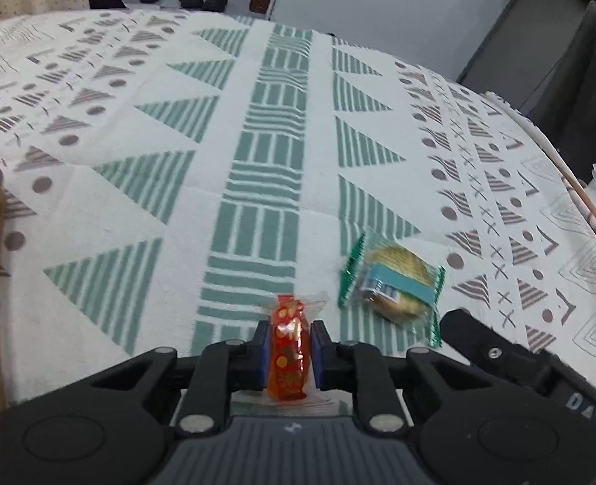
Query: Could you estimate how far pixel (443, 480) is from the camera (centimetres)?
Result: 4.1 centimetres
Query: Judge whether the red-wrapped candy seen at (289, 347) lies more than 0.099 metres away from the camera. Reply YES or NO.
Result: YES
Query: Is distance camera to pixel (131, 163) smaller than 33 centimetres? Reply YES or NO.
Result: YES
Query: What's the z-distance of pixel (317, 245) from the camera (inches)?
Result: 8.2 inches
